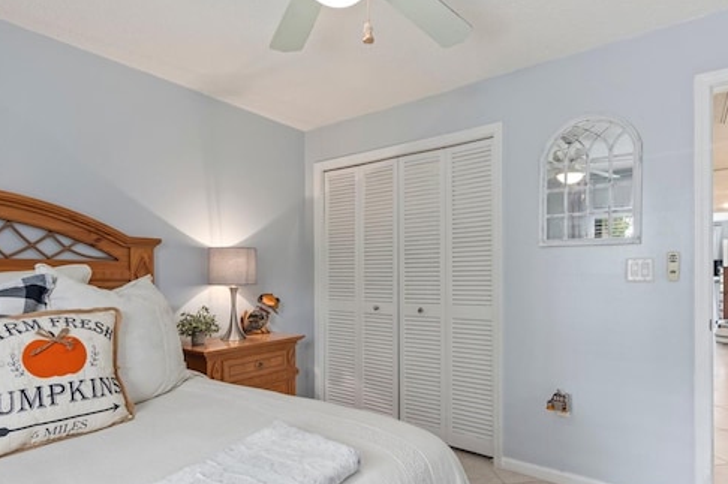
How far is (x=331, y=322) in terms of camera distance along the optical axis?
3.55 m

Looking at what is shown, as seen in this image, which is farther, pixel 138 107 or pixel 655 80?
pixel 138 107

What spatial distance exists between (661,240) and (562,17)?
1171 millimetres

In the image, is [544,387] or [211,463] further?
[544,387]

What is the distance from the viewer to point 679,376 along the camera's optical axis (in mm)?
2015

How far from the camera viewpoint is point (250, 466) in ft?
3.31

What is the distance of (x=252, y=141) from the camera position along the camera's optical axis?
333 centimetres

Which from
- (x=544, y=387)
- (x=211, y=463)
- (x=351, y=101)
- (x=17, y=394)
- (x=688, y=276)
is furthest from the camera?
(x=351, y=101)

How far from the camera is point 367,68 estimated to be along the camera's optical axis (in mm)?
2650

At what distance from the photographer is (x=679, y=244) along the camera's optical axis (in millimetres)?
2059

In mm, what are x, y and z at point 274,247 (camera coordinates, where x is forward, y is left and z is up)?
(3431, 667, -53)

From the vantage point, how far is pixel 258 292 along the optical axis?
327cm

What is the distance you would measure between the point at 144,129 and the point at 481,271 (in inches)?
85.4

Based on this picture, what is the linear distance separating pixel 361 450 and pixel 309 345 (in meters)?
2.51

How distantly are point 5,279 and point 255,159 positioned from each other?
182cm

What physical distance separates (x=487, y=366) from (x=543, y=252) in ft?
2.58

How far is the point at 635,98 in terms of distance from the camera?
7.31 feet

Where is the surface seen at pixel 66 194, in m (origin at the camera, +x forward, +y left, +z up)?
(2.38, 1.50, 0.24)

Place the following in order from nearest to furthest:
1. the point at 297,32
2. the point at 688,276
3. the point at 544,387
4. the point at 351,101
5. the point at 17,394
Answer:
the point at 17,394 → the point at 297,32 → the point at 688,276 → the point at 544,387 → the point at 351,101

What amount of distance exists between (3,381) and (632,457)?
102 inches

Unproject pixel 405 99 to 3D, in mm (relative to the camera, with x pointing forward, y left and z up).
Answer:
(3099, -290, 967)

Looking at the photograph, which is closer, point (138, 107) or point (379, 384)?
point (138, 107)

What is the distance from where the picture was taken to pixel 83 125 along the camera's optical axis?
2462 mm
